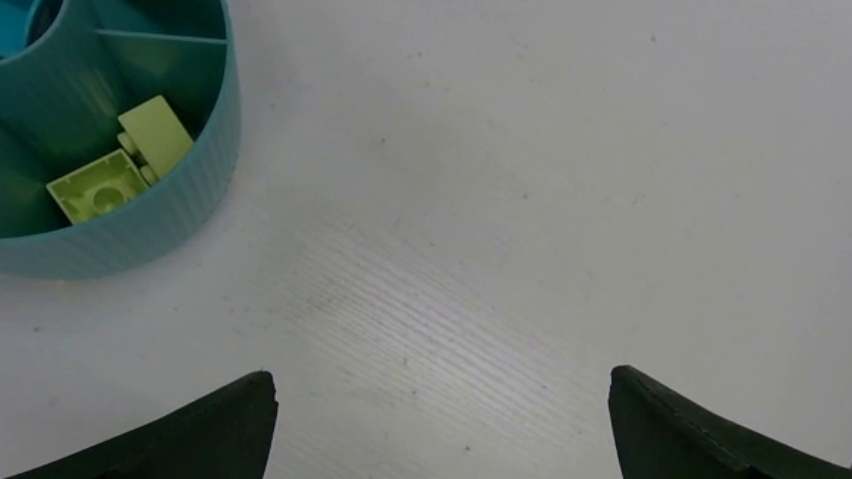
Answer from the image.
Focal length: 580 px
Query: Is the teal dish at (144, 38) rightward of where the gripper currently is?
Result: Nope
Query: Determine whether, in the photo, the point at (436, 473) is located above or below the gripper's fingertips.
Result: Below
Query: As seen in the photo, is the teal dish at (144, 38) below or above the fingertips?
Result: Above
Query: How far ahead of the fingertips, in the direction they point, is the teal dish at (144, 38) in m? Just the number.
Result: 0.118
